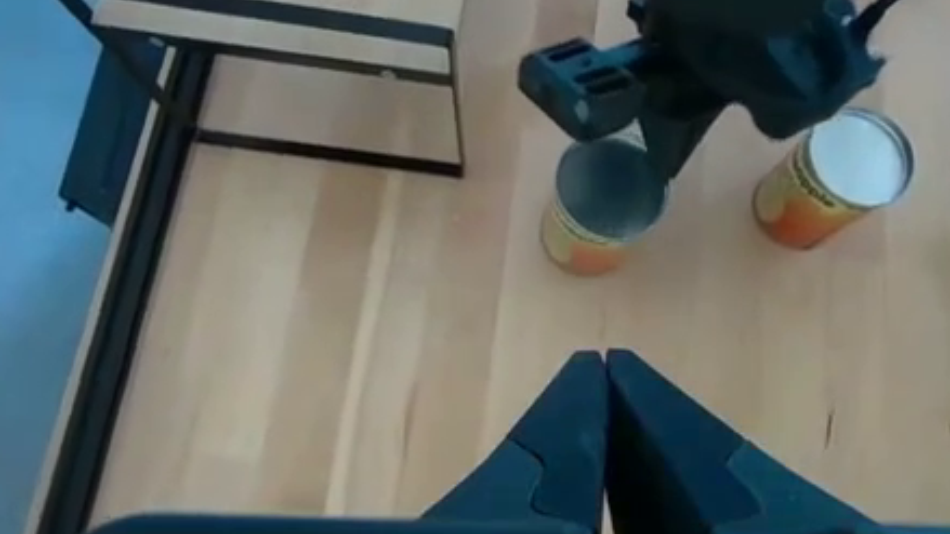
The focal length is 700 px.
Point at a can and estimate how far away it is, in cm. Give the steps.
Pixel: (840, 176)
Opposite edges: (758, 219), (904, 134)
Size in the image = √((904 − 758)² + (219 − 134)²) = 169 px
Physical size ≈ 11.0 cm
Distance from the camera = focal length × physical size / size in the image = 700 × 11.0 / 169 = 45.6 cm
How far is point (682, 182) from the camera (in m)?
0.53
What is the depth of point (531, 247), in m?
0.51
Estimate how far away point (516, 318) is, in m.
0.49
